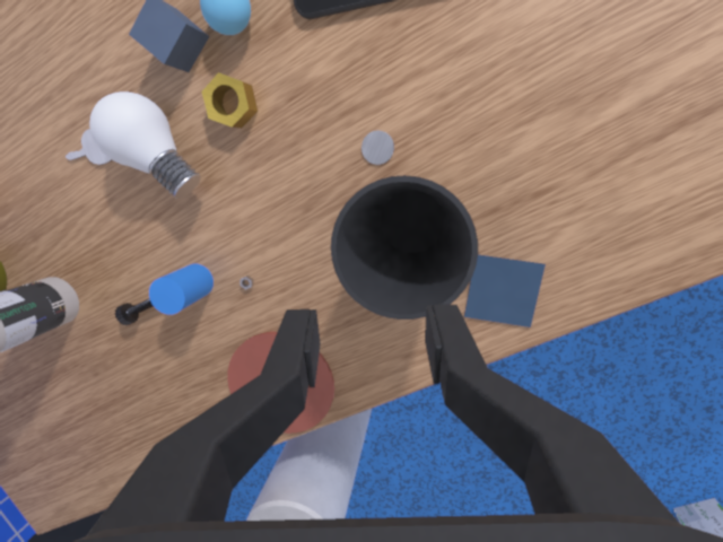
Work out how far the cylinder near (181, 288) is from the camera's viewpoint.
[a] 31 centimetres
[b] 7 centimetres
[c] 15 centimetres
[d] 3 centimetres
[a]
Work out whether the bulb near (141, 140) or the nut near (244, 285) is the more distant one.
[a] the bulb
[b] the nut
[b]
Out of the tile near (504, 290) and the ball near (226, 15), which is closer in?
[a] the ball
[b] the tile
[a]
